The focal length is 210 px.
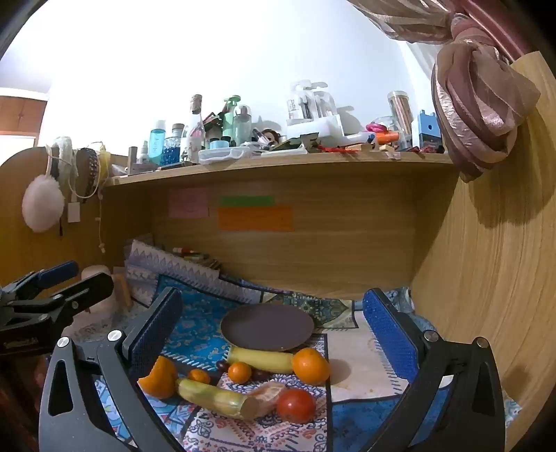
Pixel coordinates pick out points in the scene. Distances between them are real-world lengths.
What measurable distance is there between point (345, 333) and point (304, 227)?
0.878 feet

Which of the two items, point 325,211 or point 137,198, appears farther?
point 137,198

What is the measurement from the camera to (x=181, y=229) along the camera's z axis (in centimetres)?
61.3

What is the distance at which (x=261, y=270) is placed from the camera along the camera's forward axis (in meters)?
0.567

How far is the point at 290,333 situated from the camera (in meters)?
0.407

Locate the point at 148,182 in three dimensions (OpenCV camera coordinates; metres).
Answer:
(-0.271, -0.106, 0.409)

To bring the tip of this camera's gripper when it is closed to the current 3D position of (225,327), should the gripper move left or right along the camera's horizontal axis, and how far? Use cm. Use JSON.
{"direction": "left", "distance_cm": 9.9}

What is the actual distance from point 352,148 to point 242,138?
0.244m

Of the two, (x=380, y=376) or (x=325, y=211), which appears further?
(x=325, y=211)

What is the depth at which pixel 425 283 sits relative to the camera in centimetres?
37.2

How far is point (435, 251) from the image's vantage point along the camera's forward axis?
341mm

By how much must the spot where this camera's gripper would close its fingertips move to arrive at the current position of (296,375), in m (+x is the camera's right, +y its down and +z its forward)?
(0.035, 0.177, 0.133)

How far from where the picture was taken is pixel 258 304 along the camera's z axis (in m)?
0.517

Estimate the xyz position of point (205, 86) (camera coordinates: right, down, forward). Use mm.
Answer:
(-211, -456, 547)

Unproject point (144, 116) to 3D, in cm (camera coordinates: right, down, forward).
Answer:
(-48.1, -42.7, 61.6)

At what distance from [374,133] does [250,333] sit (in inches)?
17.43

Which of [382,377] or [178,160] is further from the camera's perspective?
[178,160]

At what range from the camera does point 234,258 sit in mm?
583

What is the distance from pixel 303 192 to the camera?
1.682ft

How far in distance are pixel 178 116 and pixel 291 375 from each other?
2.465 feet

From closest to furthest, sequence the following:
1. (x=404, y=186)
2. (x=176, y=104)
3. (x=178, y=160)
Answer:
(x=178, y=160) → (x=404, y=186) → (x=176, y=104)

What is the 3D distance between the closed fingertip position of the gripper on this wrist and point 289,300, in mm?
438

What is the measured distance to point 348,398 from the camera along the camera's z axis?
0.700ft

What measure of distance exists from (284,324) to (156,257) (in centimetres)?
32.5

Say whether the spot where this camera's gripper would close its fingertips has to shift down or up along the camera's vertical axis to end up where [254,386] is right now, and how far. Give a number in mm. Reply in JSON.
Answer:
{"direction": "down", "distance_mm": 199}

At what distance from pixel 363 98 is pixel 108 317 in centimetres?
84.1

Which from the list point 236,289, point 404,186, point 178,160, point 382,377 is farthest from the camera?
point 236,289
